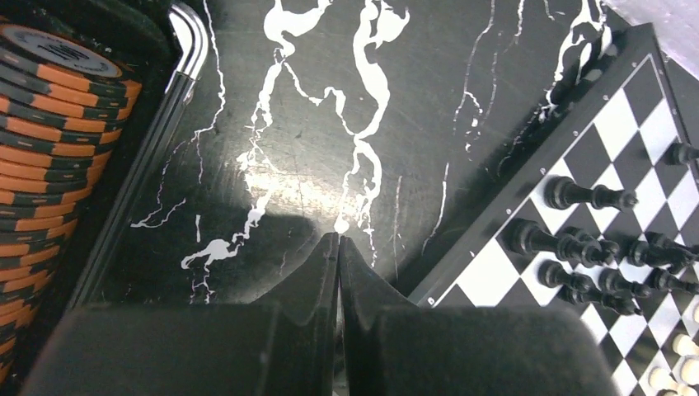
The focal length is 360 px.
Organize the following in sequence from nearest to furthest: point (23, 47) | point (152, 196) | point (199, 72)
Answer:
point (23, 47) < point (199, 72) < point (152, 196)

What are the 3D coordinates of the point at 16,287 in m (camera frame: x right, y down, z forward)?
(-0.088, 0.023, 0.095)

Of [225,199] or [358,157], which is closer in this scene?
[225,199]

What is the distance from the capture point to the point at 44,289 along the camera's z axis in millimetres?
103

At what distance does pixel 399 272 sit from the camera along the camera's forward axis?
18.6cm

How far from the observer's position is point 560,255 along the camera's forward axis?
170 mm

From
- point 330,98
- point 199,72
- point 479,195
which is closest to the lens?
point 199,72

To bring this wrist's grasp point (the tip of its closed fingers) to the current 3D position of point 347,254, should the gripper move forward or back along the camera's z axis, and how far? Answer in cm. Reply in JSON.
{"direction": "back", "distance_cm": 3.2}

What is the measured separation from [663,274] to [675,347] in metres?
0.07

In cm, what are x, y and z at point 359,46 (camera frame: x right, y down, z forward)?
(0.8, -7.0, 16.2)

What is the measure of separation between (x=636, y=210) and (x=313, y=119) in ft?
0.73

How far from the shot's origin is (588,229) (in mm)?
215

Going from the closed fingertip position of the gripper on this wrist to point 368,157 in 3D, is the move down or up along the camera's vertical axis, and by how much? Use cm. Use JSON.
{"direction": "up", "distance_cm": 3.8}

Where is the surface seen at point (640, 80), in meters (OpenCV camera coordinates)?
(0.183, -0.075, 0.217)

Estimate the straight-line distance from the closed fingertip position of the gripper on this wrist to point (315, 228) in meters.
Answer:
0.02

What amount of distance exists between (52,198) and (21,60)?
34 millimetres

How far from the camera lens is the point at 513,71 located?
19.8 cm

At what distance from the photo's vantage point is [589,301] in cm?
21.3

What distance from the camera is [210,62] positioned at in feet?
0.46

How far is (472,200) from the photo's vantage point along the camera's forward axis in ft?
0.65

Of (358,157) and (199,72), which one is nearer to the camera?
(199,72)

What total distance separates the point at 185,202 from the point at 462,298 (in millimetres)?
139

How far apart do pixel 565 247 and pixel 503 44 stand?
112mm

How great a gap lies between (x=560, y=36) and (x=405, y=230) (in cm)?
14.9

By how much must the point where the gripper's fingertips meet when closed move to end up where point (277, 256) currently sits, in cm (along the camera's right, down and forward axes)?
(-2.7, 0.7, 1.0)

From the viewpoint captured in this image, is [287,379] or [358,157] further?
[358,157]

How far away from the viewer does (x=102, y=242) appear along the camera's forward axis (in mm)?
106
